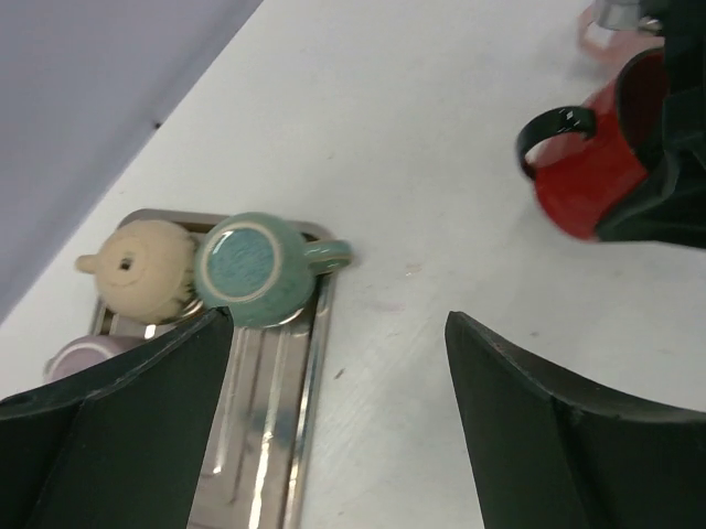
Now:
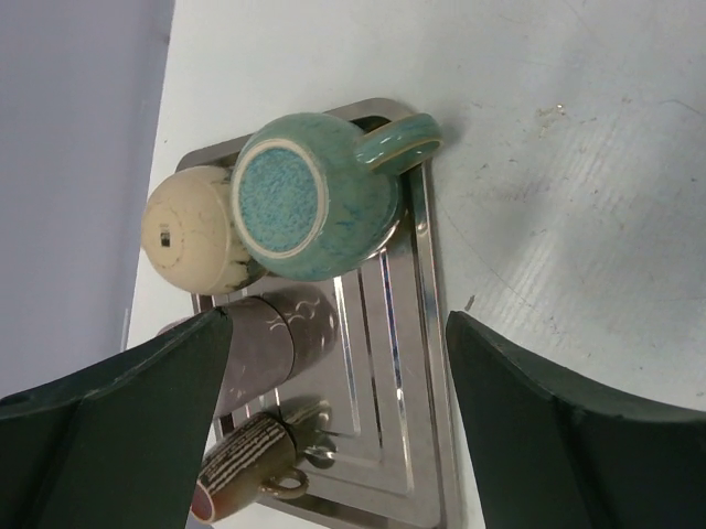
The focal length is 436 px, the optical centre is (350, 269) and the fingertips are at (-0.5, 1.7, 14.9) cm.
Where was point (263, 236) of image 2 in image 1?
[219, 283]
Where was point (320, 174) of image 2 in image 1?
[279, 255]
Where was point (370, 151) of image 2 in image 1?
[313, 252]
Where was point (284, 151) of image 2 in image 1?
[257, 233]
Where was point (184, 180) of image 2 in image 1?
[156, 227]
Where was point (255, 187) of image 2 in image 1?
[225, 249]
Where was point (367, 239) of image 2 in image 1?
[292, 307]
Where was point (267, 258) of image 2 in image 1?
[218, 299]
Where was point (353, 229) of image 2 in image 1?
[287, 296]
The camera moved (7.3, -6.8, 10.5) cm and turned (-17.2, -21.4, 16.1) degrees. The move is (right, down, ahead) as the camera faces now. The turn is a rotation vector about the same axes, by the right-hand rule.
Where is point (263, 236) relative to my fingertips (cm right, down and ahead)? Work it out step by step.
Same point in image 1: (219, 283)
Lens distortion: small
Without the rotation = (219, 283) rotated by (17.2, 21.4, -16.1) degrees = (374, 165)
Disparity in x = 374 − 263 = 111 px
Pixels from centre = 374 − 350 = 24 px
Depth = (focal length × move right − pixels from centre × move ahead) / disparity = (436 × 7.3 − 24 × 10.5) / 111 = (3182.8 − 252) / 111 = 2930.8 / 111 = 26.4 cm
Right of the camera = (x − centre x) × depth / focal length = (263 − 350) × 26.4 / 436 = -5.3 cm
Down from the camera = (y − centre y) × depth / focal length = (236 − 269) × 26.4 / 436 = -2.0 cm
Offset = (right, down, depth) − fingertips = (-5.3, -2.0, 26.4) − (-0.5, 1.7, 14.9) = (-4.8, -3.7, 11.5) cm
Between the fingers? no
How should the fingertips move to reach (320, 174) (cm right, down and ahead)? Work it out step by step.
Same point in image 1: (279, 255)
Lens distortion: small
Without the rotation = (279, 255) rotated by (17.2, 21.4, -16.1) degrees = (423, 116)
Disparity in x = 423 − 320 = 103 px
Pixels from centre = 423 − 350 = 73 px
Depth = (focal length × move right − pixels from centre × move ahead) / disparity = (436 × 7.3 − 73 × 10.5) / 103 = (3182.8 − 766.5) / 103 = 2416.3 / 103 = 23.5 cm
Right of the camera = (x − centre x) × depth / focal length = (320 − 350) × 23.5 / 436 = -1.6 cm
Down from the camera = (y − centre y) × depth / focal length = (174 − 269) × 23.5 / 436 = -5.1 cm
Offset = (right, down, depth) − fingertips = (-1.6, -5.1, 23.5) − (-0.5, 1.7, 14.9) = (-1.1, -6.8, 8.6) cm
Between the fingers? no
